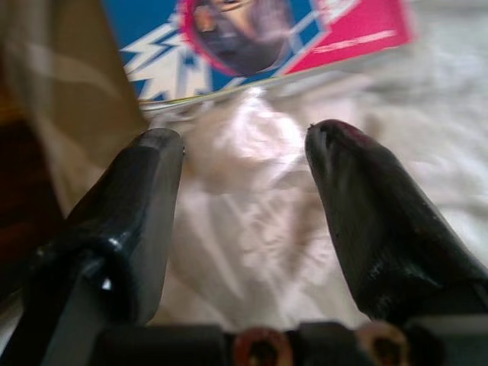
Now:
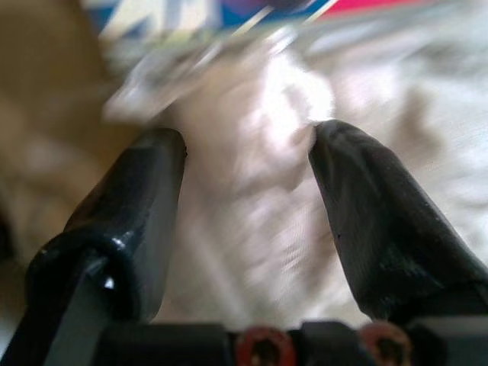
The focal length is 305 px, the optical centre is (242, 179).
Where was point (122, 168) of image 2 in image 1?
on the gripper
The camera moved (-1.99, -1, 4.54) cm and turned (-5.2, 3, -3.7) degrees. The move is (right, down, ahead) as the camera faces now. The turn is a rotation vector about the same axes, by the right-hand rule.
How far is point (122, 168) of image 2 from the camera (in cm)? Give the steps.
Same point in image 1: it moves with the camera, so can't triangulate
Depth by eye ≈ 6.7 cm
